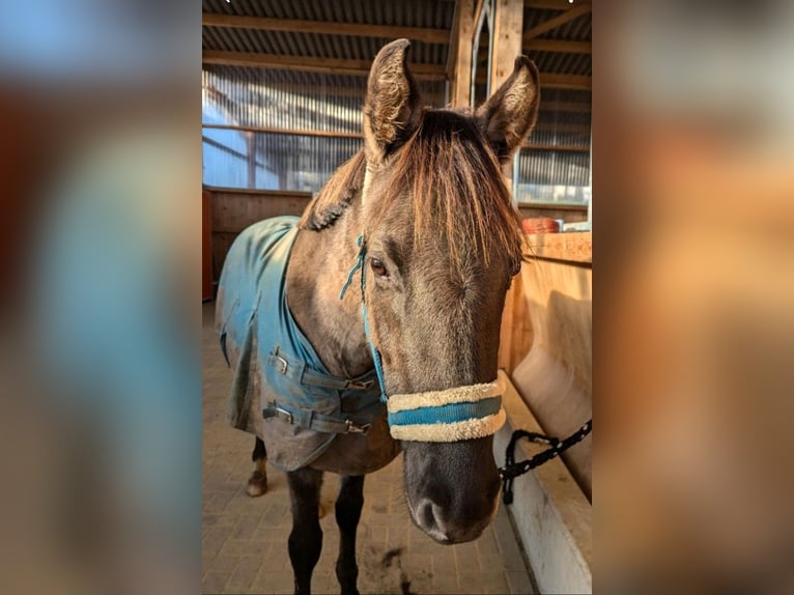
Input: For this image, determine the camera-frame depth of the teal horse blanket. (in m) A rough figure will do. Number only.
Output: 1.7
